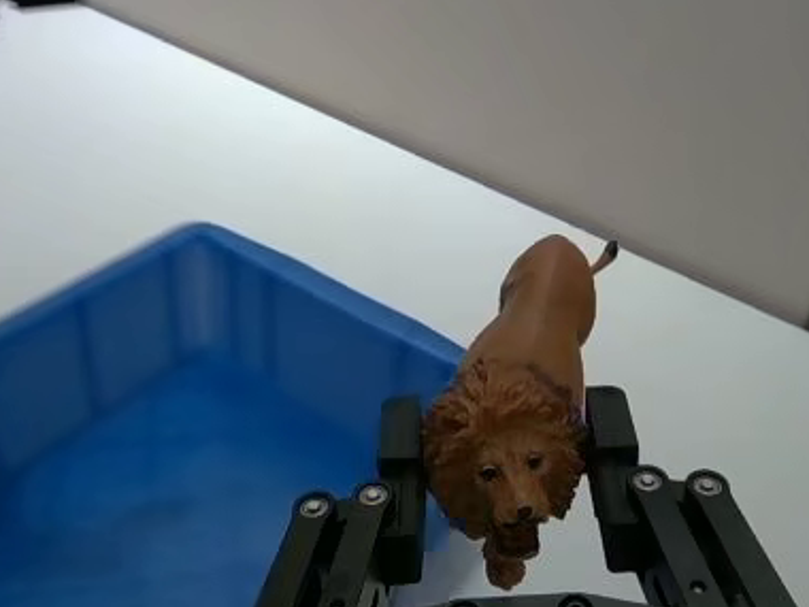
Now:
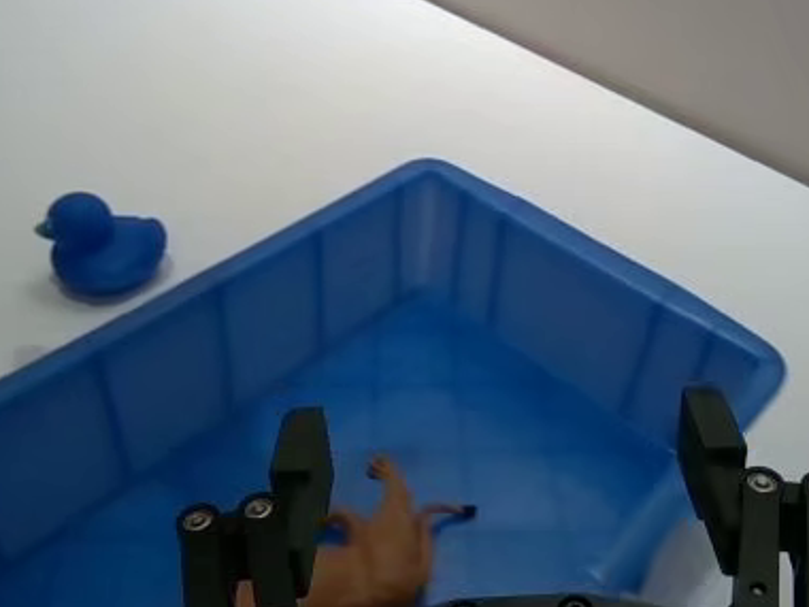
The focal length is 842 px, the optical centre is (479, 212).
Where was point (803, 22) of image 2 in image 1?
[562, 82]
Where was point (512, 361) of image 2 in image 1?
[288, 408]
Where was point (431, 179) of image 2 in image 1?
[202, 243]
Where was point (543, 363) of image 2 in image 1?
[318, 407]
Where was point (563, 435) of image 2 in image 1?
[333, 473]
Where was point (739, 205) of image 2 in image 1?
[517, 250]
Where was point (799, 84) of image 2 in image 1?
[565, 137]
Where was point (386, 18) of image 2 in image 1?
[187, 89]
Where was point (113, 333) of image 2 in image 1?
out of view
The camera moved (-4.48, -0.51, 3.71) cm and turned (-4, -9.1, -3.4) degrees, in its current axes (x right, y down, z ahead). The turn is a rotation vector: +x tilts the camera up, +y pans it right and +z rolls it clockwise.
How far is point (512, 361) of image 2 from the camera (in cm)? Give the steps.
Match in image 1: (288, 408)
Lens distortion: small
With the camera's turn undone = (288, 408) rotated by (4, 9.1, 3.4) degrees = (417, 336)
Shift in x = 417 - 512 = -95 px
Pixels from centre = 417 - 479 = -62 px
Depth = (focal length * move right - pixels from centre * move ahead) / shift = (842 * (-4.48) - (-62) * 3.71) / (-95) = (-3772.16 - (-230.02)) / (-95) = -3542.14 / (-95) = 37.3 cm
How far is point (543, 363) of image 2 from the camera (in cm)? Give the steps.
Match in image 1: (318, 407)
Lens distortion: small
With the camera's turn undone = (318, 407) rotated by (4, 9.1, 3.4) degrees = (446, 337)
Shift in x = 446 - 543 = -97 px
Pixels from centre = 446 - 479 = -33 px
Depth = (focal length * move right - pixels from centre * move ahead) / shift = (842 * (-4.48) - (-33) * 3.71) / (-97) = (-3772.16 - (-122.43)) / (-97) = -3649.73 / (-97) = 37.6 cm
